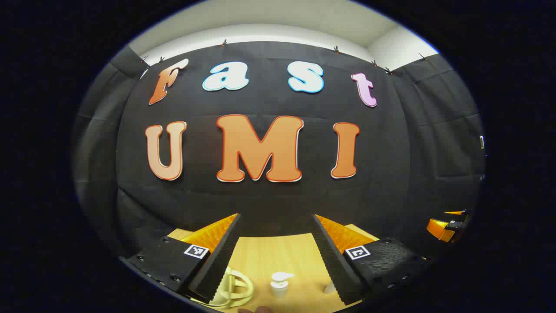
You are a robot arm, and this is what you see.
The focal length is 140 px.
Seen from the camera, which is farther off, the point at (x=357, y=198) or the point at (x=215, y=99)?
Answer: the point at (x=357, y=198)
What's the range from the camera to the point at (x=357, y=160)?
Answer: ~59.1 centimetres
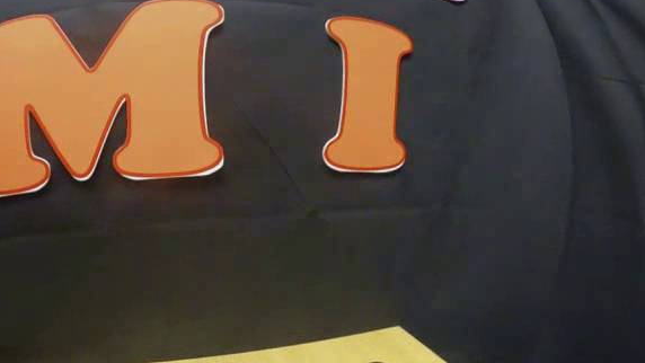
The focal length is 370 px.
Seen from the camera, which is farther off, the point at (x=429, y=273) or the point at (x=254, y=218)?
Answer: the point at (x=429, y=273)
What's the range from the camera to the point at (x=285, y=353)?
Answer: ~60.7 centimetres
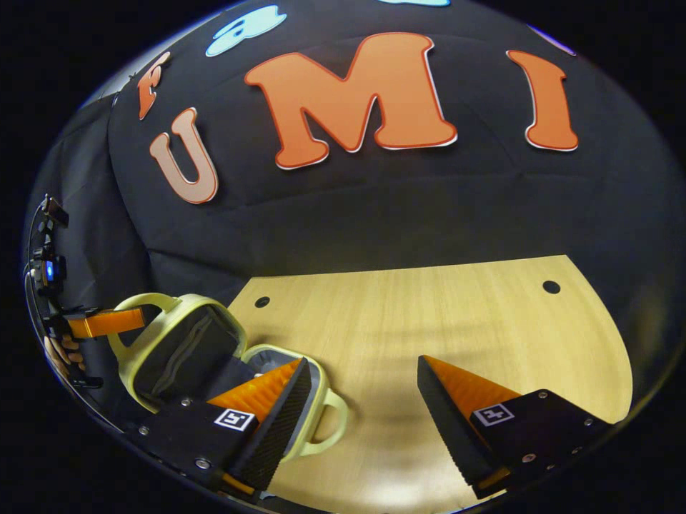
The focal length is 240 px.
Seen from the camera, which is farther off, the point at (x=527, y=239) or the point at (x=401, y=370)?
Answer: the point at (x=527, y=239)
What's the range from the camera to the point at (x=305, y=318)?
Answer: ~59.4 centimetres
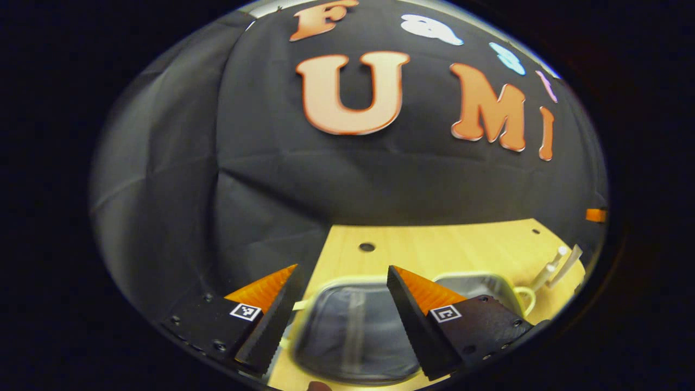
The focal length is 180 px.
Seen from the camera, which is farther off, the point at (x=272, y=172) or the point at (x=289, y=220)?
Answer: the point at (x=289, y=220)
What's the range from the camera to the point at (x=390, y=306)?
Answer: ~27.8 centimetres
